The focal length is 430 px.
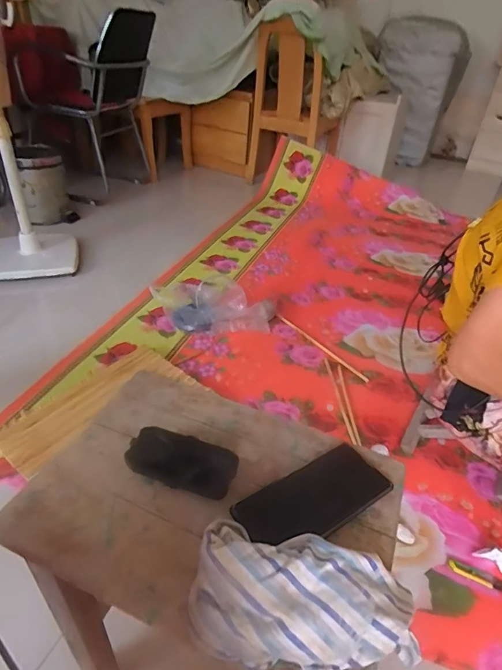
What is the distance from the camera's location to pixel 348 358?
1358mm

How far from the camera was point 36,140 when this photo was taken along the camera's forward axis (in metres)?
2.07

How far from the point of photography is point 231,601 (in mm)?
315

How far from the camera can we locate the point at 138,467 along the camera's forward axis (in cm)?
43.3

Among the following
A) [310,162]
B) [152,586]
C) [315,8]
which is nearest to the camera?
[152,586]

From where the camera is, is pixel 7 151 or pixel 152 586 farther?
pixel 7 151

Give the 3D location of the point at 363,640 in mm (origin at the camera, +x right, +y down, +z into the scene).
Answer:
(81, 220, 308)

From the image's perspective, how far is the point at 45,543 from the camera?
15.01 inches

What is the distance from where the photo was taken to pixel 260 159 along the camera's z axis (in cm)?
263.3

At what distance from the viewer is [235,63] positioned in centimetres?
224.5

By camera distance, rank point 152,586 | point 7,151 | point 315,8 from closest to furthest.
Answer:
point 152,586
point 7,151
point 315,8

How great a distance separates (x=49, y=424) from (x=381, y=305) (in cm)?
120.4

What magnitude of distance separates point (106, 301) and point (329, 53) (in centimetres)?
172.6

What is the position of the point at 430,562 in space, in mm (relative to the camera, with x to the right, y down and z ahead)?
(338, 428, 808)

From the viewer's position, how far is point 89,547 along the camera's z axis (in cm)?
38.3

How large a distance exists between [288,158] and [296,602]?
8.054 feet

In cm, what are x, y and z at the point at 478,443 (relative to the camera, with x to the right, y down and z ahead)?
(44.3, 21.1, 83.6)

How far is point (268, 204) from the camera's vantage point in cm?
250.1

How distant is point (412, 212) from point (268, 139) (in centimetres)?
94.8

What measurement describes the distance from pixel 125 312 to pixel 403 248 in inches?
53.94

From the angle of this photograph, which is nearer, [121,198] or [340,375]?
[340,375]

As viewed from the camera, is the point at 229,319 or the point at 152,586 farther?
the point at 229,319

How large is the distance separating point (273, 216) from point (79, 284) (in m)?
1.10
